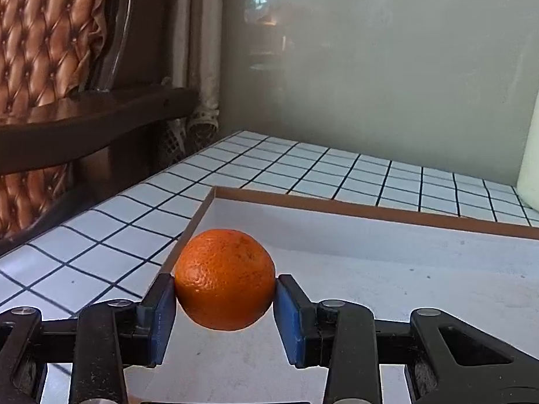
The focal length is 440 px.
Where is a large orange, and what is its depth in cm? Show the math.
Position in the image: (224, 272)
Endpoints: (174, 280), (275, 280)
Apparent size = 275 - 174 = 101 px
Actual size ≈ 3.2 cm
Depth = focal length · actual size / apparent size = 440 · 3.2 / 101 = 13.9 cm
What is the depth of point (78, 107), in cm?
48.4
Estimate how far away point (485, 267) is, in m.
0.311
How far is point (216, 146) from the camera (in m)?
0.601
